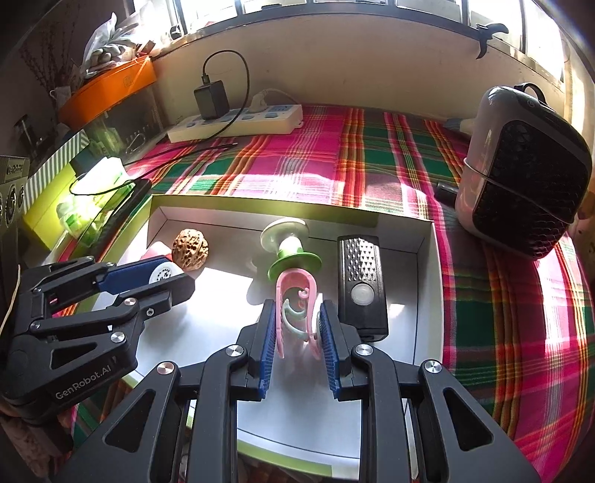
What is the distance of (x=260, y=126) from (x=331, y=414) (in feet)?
1.134

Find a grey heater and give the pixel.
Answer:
[524,167]

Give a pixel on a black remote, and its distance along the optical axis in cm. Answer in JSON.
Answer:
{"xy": [363, 286], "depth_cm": 12.2}

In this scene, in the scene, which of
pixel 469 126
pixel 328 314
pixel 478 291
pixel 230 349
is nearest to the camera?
pixel 230 349

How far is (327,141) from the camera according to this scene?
0.908ft

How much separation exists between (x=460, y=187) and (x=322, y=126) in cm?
23.1

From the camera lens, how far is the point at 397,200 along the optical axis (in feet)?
0.636

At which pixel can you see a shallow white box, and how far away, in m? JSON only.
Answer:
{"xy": [428, 268], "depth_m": 0.126}

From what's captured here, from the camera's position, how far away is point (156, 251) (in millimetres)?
162

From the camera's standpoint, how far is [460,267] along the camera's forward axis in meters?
0.144

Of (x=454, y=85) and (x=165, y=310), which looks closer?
(x=165, y=310)

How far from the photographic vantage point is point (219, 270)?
0.167 m

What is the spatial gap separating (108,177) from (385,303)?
387mm

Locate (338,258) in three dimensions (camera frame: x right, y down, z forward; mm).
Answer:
(26, 5, 136)

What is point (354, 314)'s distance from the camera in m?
0.115

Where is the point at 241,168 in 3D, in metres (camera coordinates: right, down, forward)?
(-0.064, -0.096, 0.254)

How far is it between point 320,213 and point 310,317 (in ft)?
0.236

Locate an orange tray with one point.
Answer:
(108,91)

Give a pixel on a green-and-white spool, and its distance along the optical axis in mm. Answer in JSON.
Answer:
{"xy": [290, 247], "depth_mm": 137}

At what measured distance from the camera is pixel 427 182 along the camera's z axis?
8.24 inches

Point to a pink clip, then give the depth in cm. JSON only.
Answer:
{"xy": [296, 297], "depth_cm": 12.7}

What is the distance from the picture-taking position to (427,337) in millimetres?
101

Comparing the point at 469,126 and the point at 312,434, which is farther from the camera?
the point at 469,126
